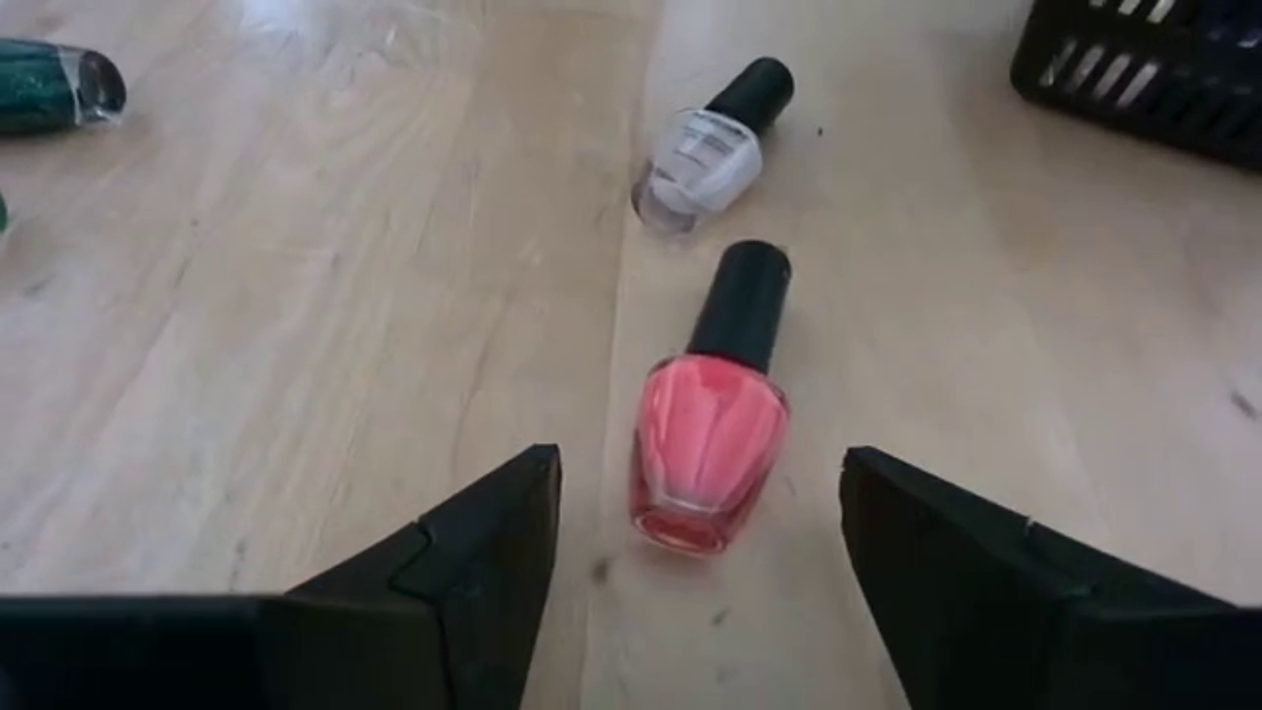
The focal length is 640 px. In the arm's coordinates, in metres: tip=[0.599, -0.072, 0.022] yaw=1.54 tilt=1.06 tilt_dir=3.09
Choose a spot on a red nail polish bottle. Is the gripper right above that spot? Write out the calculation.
Red nail polish bottle: at (712, 423)
Where the gripper would land: (698, 467)
Gap right in the picture: about 0.001 m
Gap up in the picture: about 0.000 m
Picture right, in the arm's axes = (cos(yaw), sin(yaw)) = (cos(1.54), sin(1.54)) = (0.031, 1.000)
Picture up, in the arm's axes = (-sin(yaw), cos(yaw)) = (-1.000, 0.031)
Move = gap right * picture right + gap up * picture up = 0.001 * (0.031, 1.000) + 0.000 * (-1.000, 0.031) = (0.000, 0.001) m
New position = tip + move = (0.599, -0.072) + (0.000, 0.001) = (0.599, -0.071) m
Length of the move = sqrt(0.000^2 + 0.001^2) = 0.001 m
Lined up (within 0.02 m)? 0.001 < 0.02, so yes
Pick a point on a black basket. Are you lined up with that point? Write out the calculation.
Black basket: at (1146, 66)
Where the gripper would land: (698, 467)
Gap right in the picture: about 0.120 m
Gap up in the picture: about 0.106 m
Picture right, in the arm's axes = (cos(yaw), sin(yaw)) = (cos(1.54), sin(1.54)) = (0.031, 1.000)
Picture up, in the arm's axes = (-sin(yaw), cos(yaw)) = (-1.000, 0.031)
Move = gap right * picture right + gap up * picture up = 0.120 * (0.031, 1.000) + 0.106 * (-1.000, 0.031) = (-0.102, 0.123) m
New position = tip + move = (0.599, -0.072) + (-0.102, 0.123) = (0.497, 0.051) m
Length of the move = sqrt((-0.102)^2 + 0.123^2) = 0.160 m
Lined up (within 0.02 m)? 0.160 >= 0.02, so no
